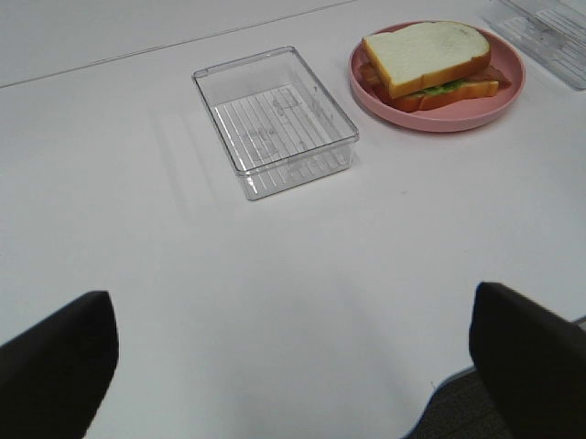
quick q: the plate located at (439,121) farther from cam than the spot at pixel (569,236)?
yep

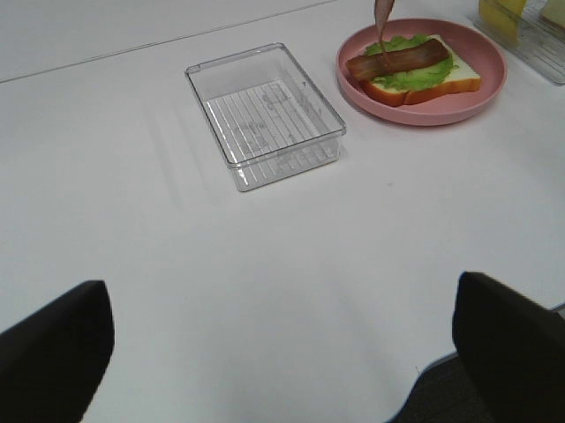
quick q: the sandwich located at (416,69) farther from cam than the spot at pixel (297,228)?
yep

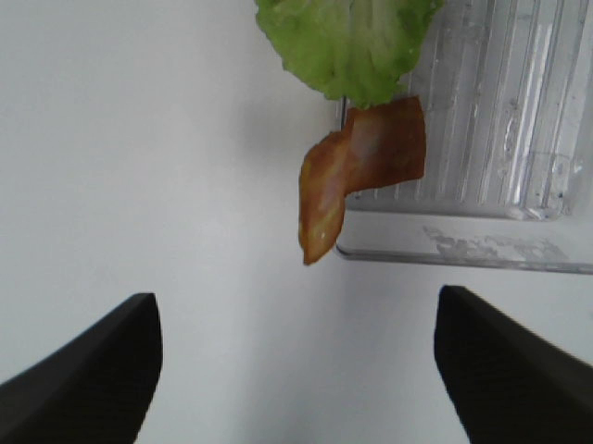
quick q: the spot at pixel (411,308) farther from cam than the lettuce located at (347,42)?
yep

